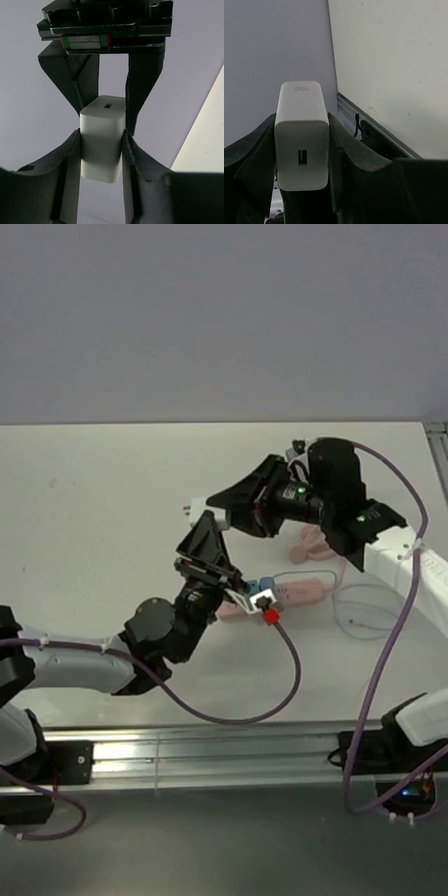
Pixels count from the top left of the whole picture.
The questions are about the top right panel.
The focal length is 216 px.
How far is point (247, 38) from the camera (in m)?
0.687
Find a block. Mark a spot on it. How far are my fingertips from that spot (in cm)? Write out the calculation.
Where the fingertips would meet: at (303, 118), depth ≈ 14.9 cm
Block: at (301, 144), depth ≈ 11.9 cm
Forward = object depth - fingertip depth = 11.9 - 14.9 = -3.0 cm
Right of the fingertips ≈ 0.0 cm
Down from the fingertips ≈ 1.1 cm
Distance = √(forward² + right² + down²) = √((-3.0)² + 0.0² + 1.1²) = 3.2 cm
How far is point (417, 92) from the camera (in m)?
0.418
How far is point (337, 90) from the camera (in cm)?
84.6
